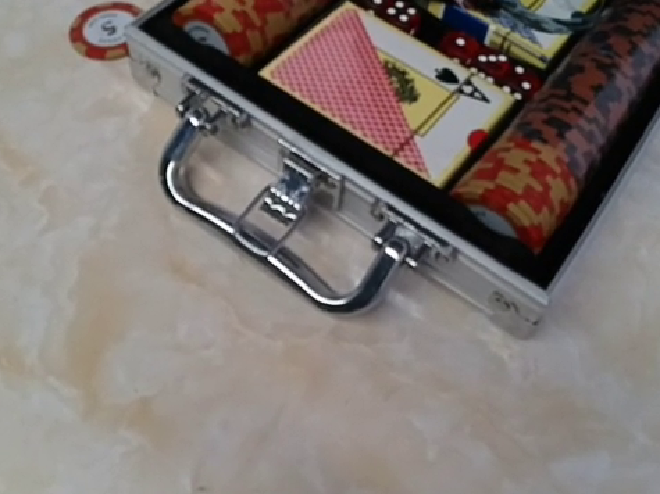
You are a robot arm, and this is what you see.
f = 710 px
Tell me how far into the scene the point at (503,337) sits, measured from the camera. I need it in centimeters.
26.4 centimeters
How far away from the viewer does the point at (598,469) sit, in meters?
0.240 meters
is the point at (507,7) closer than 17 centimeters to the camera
no
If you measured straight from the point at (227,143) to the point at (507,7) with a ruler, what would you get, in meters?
0.146 meters
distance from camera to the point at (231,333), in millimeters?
255 millimeters
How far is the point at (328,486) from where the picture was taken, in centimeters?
23.0 centimeters
